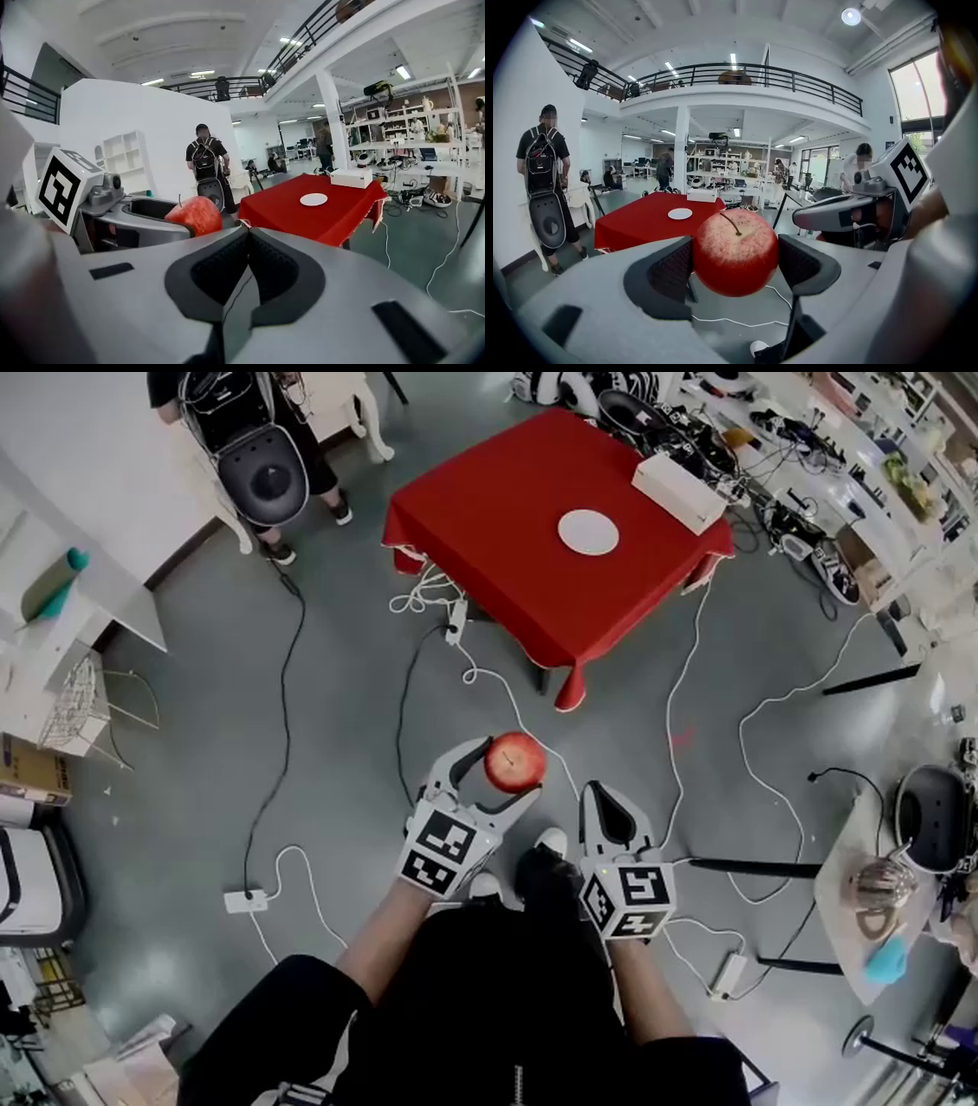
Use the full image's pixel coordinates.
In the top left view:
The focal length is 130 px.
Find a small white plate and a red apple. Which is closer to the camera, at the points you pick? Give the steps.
Small white plate: pixel (314, 200), depth ≈ 69.0 cm
Red apple: pixel (194, 217), depth ≈ 15.1 cm
Compare the depths: 15.1 < 69.0
Answer: red apple
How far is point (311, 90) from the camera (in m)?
3.78
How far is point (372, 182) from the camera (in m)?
0.67
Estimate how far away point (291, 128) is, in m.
6.57
